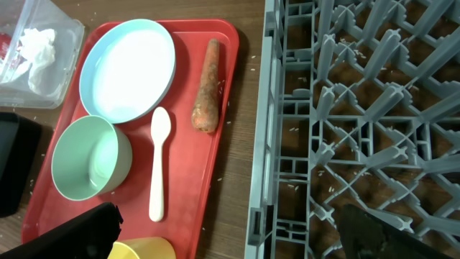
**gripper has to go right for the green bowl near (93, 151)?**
nope

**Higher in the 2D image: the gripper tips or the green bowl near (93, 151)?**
the green bowl near (93, 151)

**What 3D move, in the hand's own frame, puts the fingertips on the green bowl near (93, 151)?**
left 21.7 centimeters, down 11.7 centimeters, forward 25.1 centimeters

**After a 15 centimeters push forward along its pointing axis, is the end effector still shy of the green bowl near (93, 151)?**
yep

